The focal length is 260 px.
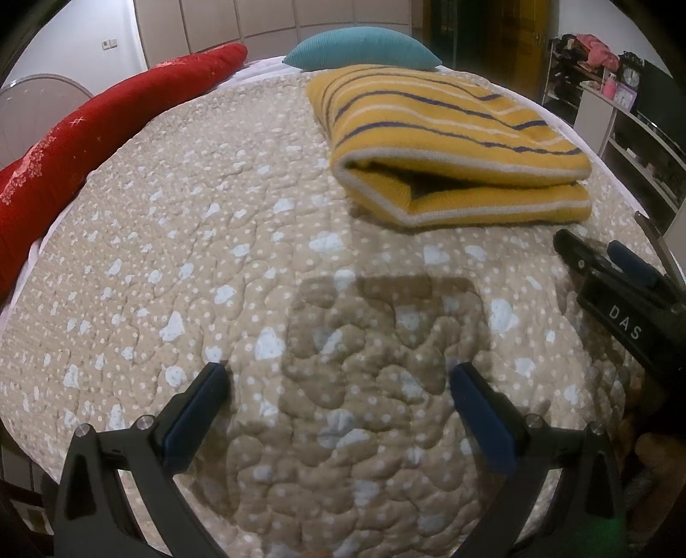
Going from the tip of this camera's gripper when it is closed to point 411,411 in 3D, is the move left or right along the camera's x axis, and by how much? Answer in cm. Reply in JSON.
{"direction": "right", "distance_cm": 3.0}

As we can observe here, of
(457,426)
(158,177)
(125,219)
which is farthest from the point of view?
(158,177)

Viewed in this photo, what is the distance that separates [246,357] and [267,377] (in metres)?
0.014

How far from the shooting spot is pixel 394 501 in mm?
74

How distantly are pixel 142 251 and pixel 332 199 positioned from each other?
149 mm

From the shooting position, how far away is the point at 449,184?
5.10 inches

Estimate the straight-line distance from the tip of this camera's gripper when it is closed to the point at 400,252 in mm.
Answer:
64

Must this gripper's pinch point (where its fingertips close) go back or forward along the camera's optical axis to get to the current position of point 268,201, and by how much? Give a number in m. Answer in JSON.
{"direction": "forward", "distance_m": 0.041}

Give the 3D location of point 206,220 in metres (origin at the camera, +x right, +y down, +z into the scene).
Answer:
(-0.094, -0.050, 0.169)

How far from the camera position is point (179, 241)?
0.526 feet

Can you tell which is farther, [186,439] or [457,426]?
[457,426]

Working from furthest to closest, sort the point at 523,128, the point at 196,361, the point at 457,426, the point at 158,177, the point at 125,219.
the point at 158,177 > the point at 125,219 > the point at 523,128 > the point at 196,361 > the point at 457,426

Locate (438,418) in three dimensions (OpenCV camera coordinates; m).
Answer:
(0.040, 0.051, 0.091)

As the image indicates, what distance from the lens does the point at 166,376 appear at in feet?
0.344

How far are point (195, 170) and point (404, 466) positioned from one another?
0.971 ft

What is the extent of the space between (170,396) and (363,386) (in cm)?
9.0

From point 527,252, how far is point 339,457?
151mm

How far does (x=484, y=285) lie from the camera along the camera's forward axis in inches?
4.78

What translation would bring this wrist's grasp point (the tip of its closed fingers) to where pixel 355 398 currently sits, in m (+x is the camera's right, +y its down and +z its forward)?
(0.007, 0.007, -0.033)

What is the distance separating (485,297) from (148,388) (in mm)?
176

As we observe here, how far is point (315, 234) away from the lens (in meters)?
0.147

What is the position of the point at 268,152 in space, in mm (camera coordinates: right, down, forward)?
(-66, -132, 223)

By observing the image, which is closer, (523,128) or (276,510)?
(276,510)

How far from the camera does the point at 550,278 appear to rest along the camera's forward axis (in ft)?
0.395

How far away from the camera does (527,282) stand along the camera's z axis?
120 millimetres

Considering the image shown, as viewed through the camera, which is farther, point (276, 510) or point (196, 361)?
point (196, 361)

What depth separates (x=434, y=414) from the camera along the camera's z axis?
92mm
